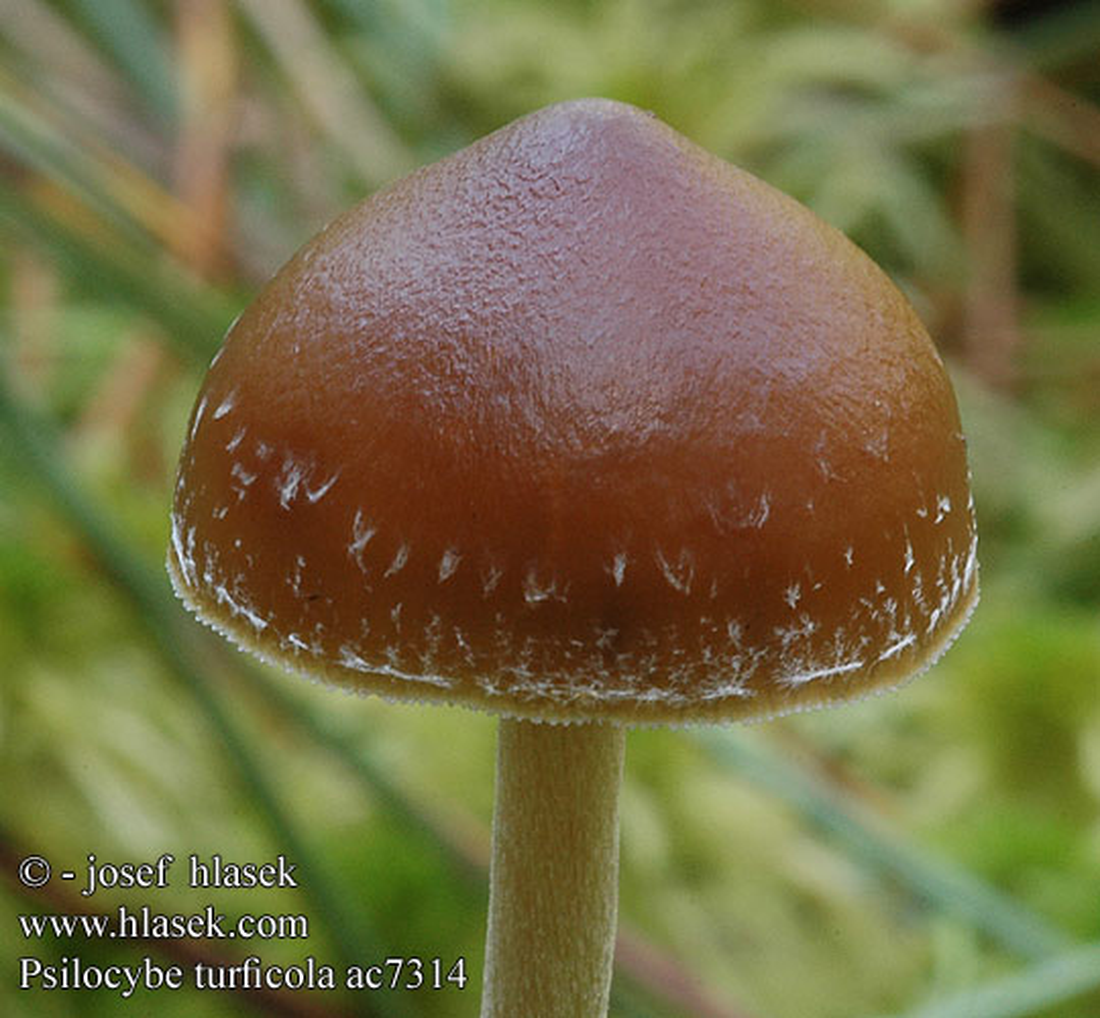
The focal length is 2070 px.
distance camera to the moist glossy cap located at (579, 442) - 5 cm
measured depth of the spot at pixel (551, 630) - 5 cm
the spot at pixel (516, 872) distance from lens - 6 cm
